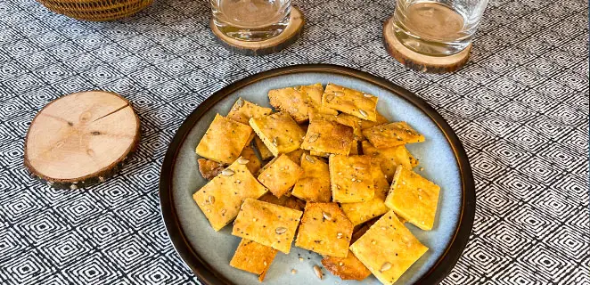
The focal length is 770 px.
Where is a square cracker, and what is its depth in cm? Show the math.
Pixel: (227, 194)
Endpoints: (205, 215), (251, 174)
Span in pixels = sqrt((251 - 205)^2 + (215 - 174)^2) = 62 px
Physical span ≈ 4.4 cm
Depth = focal length * physical span / span in pixels = 770 * 4.4 / 62 = 54.6 cm
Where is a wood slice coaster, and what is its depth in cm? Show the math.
Pixel: (81, 139)
Endpoints: (25, 165), (135, 113)
Span in pixels = sqrt((135 - 25)^2 + (165 - 113)^2) = 122 px
Physical span ≈ 9.4 cm
Depth = focal length * physical span / span in pixels = 770 * 9.4 / 122 = 59.3 cm
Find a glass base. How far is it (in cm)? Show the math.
Pixel: (429, 44)
Endpoints: (396, 36), (463, 49)
Span in pixels = sqrt((463 - 396)^2 + (49 - 36)^2) = 68 px
Physical span ≈ 6.3 cm
Depth = focal length * physical span / span in pixels = 770 * 6.3 / 68 = 71.3 cm
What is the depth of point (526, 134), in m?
0.658
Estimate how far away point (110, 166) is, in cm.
58.7
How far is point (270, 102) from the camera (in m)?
0.623
